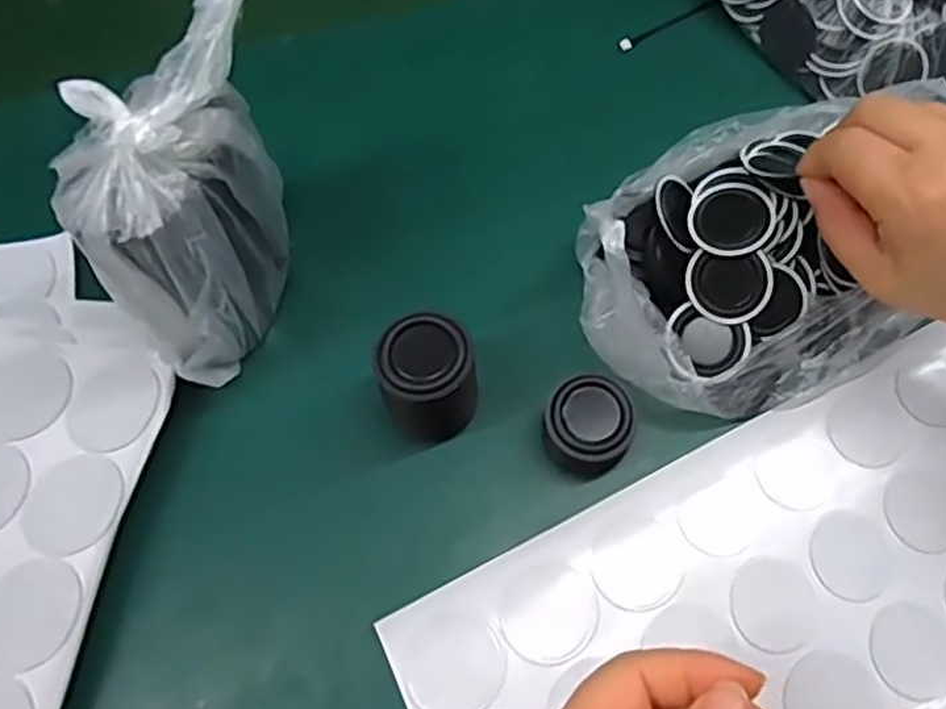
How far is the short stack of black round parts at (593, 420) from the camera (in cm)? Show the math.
Opposite edges: (588, 374), (588, 477)
True size ≈ 4.5 cm
Apparent size = 477 − 374 = 103 px
Focal length ≈ 790 px
Distance from the camera = focal length × true size ÷ apparent size = 790 × 4.5 ÷ 103 = 34.5 cm
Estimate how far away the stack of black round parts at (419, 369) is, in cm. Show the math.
Opposite edges: (428, 312), (428, 443)
True size ≈ 5.6 cm
Apparent size = 443 − 312 = 131 px
Distance from the camera = focal length × true size ÷ apparent size = 790 × 5.6 ÷ 131 = 33.8 cm
